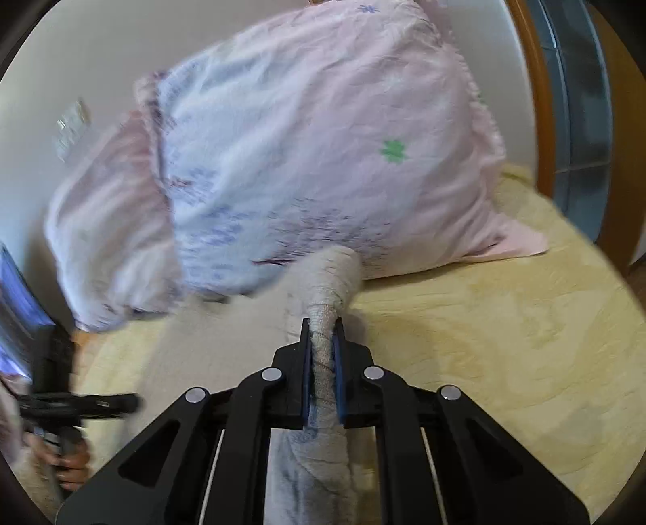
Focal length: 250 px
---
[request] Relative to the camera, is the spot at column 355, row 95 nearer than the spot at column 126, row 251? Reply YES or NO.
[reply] YES
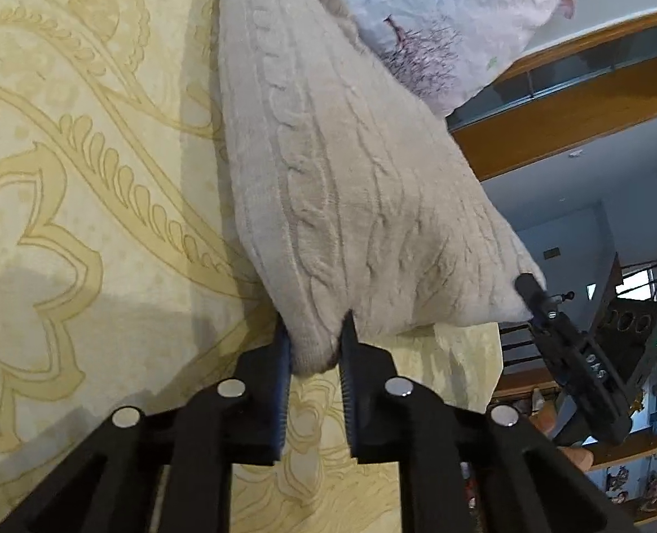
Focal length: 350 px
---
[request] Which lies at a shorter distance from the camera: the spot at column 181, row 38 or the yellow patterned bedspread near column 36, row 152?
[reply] the yellow patterned bedspread near column 36, row 152
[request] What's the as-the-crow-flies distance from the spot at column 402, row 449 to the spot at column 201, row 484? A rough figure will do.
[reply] 43 millimetres
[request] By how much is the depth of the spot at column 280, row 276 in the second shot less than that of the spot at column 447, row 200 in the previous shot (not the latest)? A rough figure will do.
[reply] 87 millimetres
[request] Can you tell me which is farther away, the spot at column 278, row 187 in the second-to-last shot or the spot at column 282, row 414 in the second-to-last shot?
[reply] the spot at column 278, row 187 in the second-to-last shot
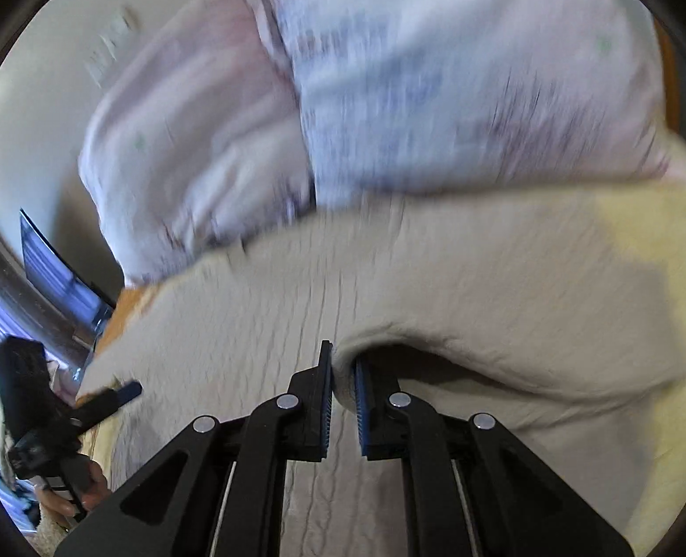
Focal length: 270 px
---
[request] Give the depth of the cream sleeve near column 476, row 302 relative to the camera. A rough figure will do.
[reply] 129 millimetres
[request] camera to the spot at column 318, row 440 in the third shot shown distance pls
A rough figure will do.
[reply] 65 millimetres
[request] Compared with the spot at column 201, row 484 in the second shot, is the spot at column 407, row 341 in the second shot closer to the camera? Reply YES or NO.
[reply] NO
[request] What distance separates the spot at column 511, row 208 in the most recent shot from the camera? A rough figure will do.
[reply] 172 millimetres
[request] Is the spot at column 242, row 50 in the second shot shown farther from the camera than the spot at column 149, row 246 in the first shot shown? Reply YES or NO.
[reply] NO
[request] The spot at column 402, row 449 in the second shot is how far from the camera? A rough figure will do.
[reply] 69 millimetres
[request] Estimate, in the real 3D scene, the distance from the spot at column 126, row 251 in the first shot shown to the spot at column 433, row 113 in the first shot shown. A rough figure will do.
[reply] 473 millimetres
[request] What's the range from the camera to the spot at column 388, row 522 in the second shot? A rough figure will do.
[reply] 172 millimetres
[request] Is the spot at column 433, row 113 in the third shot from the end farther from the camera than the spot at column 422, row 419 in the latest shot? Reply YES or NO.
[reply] YES
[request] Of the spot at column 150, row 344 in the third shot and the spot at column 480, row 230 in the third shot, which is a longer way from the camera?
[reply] the spot at column 150, row 344 in the third shot
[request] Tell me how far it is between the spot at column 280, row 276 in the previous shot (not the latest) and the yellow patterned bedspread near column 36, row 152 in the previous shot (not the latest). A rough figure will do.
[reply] 93 millimetres
